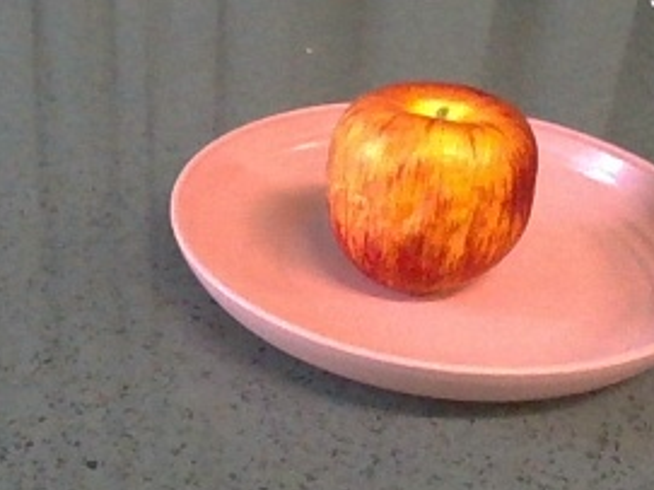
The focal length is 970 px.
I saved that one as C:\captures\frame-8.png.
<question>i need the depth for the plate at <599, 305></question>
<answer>13.4in</answer>
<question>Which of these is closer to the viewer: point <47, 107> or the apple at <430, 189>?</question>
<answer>The apple at <430, 189></answer>
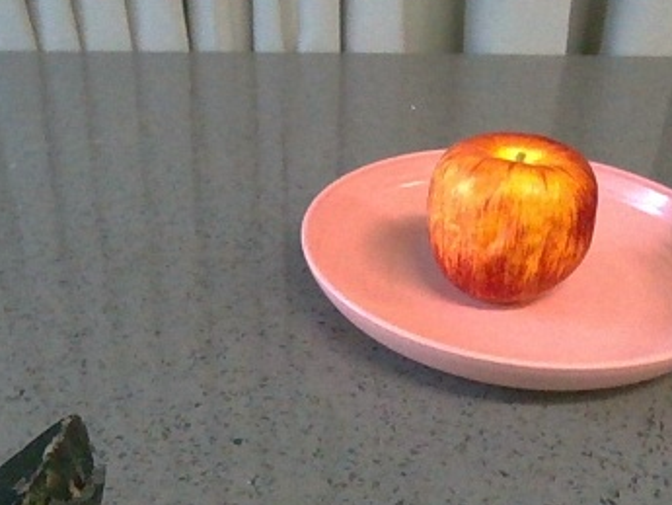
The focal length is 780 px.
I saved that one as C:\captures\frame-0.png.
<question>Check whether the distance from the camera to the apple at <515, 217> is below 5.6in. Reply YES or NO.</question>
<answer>NO</answer>
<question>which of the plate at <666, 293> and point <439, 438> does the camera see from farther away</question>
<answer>The plate at <666, 293></answer>
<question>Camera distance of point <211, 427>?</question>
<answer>10.5in</answer>
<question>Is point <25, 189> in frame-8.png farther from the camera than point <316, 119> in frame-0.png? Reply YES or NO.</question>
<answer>NO</answer>
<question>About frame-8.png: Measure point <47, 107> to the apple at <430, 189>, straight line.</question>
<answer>10.1in</answer>
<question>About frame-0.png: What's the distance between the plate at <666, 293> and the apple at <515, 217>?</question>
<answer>3.6in</answer>
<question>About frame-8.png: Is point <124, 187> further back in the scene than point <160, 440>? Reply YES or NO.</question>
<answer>YES</answer>
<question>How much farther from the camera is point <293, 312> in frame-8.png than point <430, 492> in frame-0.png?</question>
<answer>3.2in</answer>
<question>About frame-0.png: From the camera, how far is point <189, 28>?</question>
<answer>28.5in</answer>
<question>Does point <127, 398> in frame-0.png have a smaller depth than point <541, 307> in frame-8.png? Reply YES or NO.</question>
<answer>YES</answer>
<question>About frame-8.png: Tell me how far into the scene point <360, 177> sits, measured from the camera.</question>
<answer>12.3in</answer>
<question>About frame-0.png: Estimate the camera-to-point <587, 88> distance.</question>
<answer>25.0in</answer>
